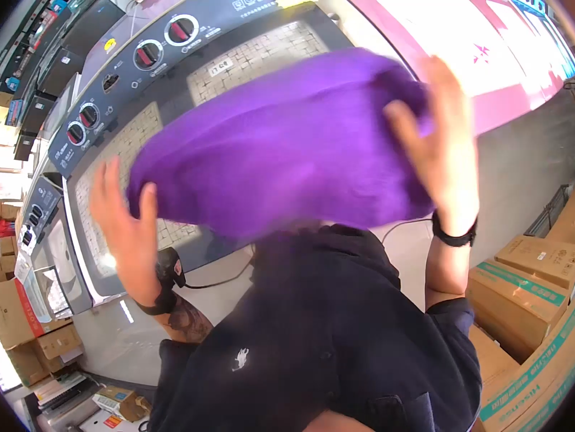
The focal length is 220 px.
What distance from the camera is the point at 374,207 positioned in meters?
0.295

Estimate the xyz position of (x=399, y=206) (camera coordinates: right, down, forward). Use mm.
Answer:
(165, -14, 294)

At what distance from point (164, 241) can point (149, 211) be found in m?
0.182

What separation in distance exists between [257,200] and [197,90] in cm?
27.5

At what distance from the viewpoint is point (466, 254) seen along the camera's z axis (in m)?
0.243

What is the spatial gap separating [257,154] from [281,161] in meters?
0.029

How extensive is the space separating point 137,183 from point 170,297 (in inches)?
6.53

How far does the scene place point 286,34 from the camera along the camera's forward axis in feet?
1.070

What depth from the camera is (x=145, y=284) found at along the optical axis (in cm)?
22.0

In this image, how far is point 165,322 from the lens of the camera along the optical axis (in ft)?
0.857

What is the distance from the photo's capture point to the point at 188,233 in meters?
0.377

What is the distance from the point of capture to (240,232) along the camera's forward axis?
0.313m

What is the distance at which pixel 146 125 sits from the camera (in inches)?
14.93

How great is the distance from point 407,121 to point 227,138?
19.3cm

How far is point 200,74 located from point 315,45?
0.236m

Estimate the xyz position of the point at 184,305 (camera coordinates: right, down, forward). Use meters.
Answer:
(-0.158, 0.140, 0.295)

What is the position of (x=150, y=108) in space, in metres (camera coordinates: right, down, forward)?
(-0.307, -0.239, 0.381)

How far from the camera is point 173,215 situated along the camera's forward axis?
310mm
